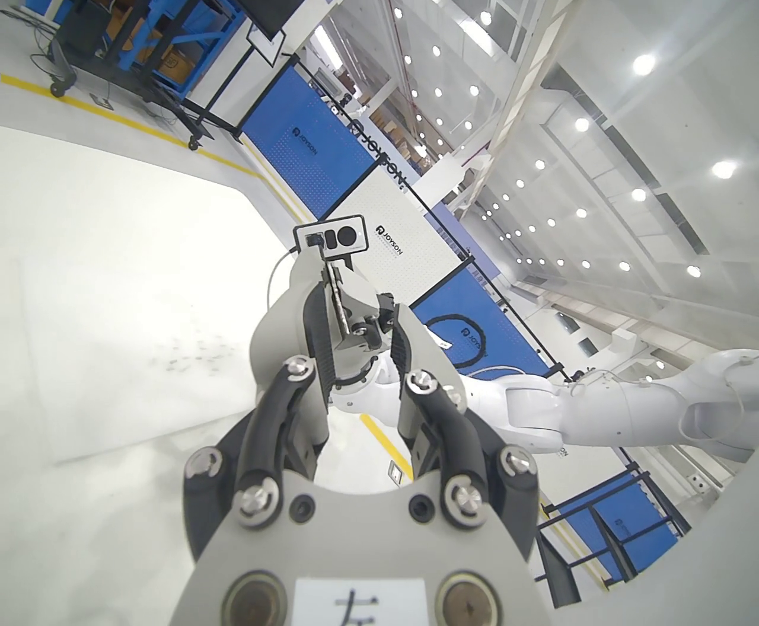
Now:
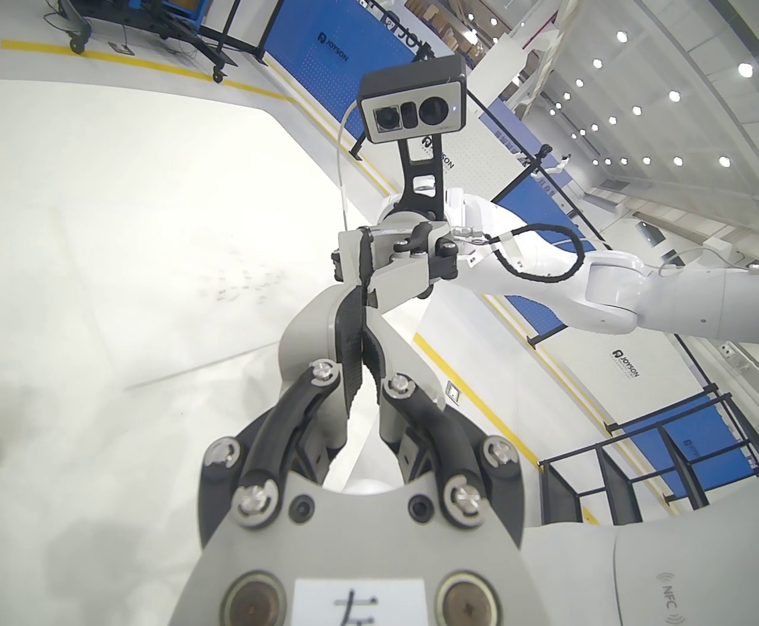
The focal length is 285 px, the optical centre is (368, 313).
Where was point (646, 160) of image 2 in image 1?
[560, 262]
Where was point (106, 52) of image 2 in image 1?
[85, 101]
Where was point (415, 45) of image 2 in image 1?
[374, 151]
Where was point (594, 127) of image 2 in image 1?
[517, 232]
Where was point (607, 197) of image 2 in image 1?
[529, 290]
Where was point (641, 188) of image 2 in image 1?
[557, 284]
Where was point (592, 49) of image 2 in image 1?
[516, 172]
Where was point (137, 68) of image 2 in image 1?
[114, 122]
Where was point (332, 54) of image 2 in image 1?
[303, 146]
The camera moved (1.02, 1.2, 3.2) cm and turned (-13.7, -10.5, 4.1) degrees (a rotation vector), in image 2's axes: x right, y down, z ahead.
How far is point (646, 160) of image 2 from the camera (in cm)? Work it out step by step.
Match in image 1: (560, 262)
Lens distortion: too large to triangulate
Depth ≈ 474.8 cm
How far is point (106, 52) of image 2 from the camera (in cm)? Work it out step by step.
Match in image 1: (85, 101)
Lens distortion: too large to triangulate
Depth ≈ 143.3 cm
